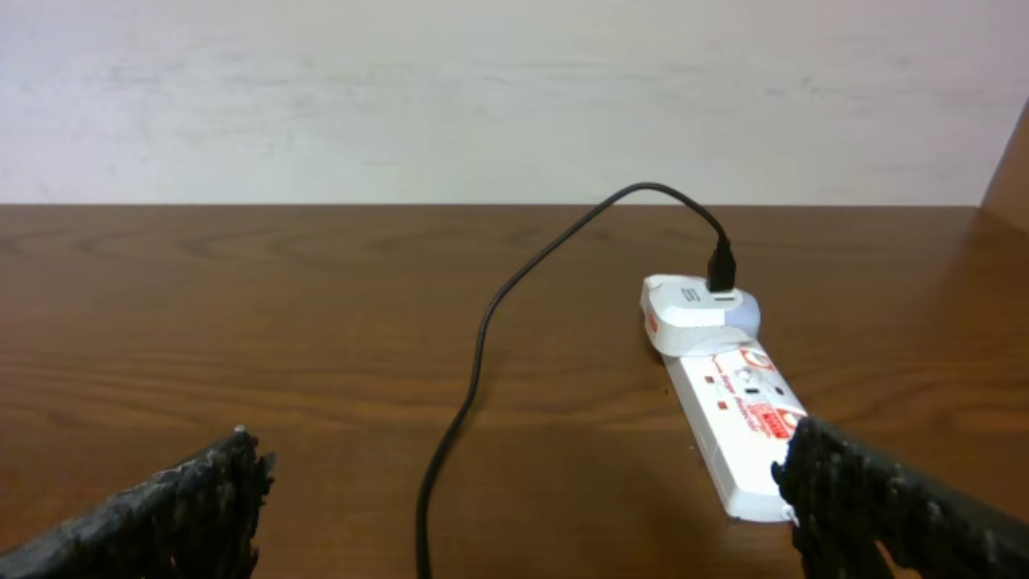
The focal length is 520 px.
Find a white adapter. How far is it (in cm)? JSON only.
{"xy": [742, 404], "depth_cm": 30.0}
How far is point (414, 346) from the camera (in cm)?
39.0
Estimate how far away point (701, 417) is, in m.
0.301
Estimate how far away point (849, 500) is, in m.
0.075
